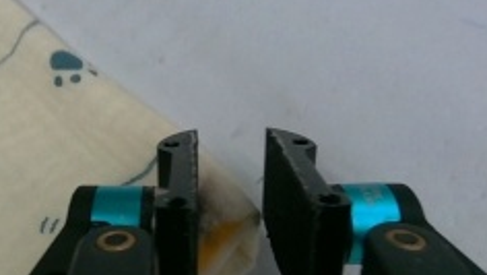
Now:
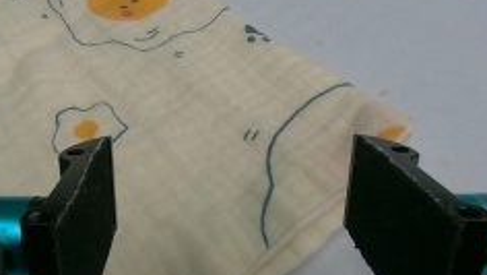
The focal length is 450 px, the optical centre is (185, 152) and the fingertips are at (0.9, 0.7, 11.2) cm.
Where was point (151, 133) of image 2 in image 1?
out of view
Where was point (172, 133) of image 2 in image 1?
out of view
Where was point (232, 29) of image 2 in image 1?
[35, 62]
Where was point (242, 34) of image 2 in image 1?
[47, 70]
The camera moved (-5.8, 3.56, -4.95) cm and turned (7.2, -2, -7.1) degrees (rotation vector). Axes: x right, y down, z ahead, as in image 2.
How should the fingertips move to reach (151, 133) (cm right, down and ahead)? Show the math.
Match in image 1: out of view, so can't triangulate
Depth by eye ≈ 17.1 cm
Right of the camera = (x − centre x) × depth ÷ focal length = (151 − 185) × 17.1 ÷ 450 = -1.3 cm
Down from the camera = (y − centre y) × depth ÷ focal length = (133 − 152) × 17.1 ÷ 450 = -0.7 cm
Offset = (right, down, depth) − fingertips = (-1.3, -0.7, 17.1) − (0.9, 0.7, 11.2) = (-2.2, -1.4, 5.9) cm
Between the fingers? no
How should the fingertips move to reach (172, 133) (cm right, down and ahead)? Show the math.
Match in image 1: out of view, so can't triangulate
Depth by eye ≈ 16.9 cm
Right of the camera = (x − centre x) × depth ÷ focal length = (172 − 185) × 16.9 ÷ 450 = -0.5 cm
Down from the camera = (y − centre y) × depth ÷ focal length = (133 − 152) × 16.9 ÷ 450 = -0.7 cm
Offset = (right, down, depth) − fingertips = (-0.5, -0.7, 16.9) − (0.9, 0.7, 11.2) = (-1.4, -1.4, 5.7) cm
Between the fingers? no
